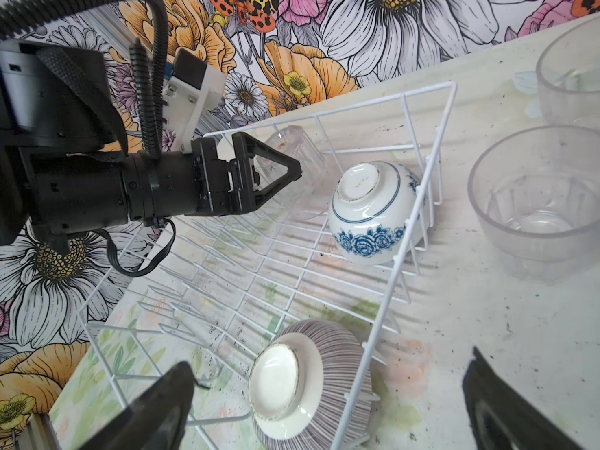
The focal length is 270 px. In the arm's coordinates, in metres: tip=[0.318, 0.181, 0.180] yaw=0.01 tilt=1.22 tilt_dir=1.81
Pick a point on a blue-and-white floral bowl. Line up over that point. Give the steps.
Blue-and-white floral bowl: at (374, 196)
Going straight down, the gripper lands at: (442, 420)
Gap right in the image ≈ -0.001 m
Gap up in the image ≈ 0.156 m
Image right, in the arm's axes = (cos(yaw), sin(yaw)) = (cos(0.01), sin(0.01)) = (1.000, 0.010)
Image up, in the arm's axes = (-sin(yaw), cos(yaw)) = (-0.010, 1.000)
Move = gap right * image right + gap up * image up = -0.001 * (1.000, 0.010) + 0.156 * (-0.010, 1.000) = (-0.003, 0.156) m
Target = tip + move = (0.318, 0.181) + (-0.003, 0.156) = (0.315, 0.337) m
Length of the move = sqrt((-0.003)^2 + 0.156^2) = 0.156 m
Lined up to begin with (within 0.02 m)? 0.156 >= 0.02, so no
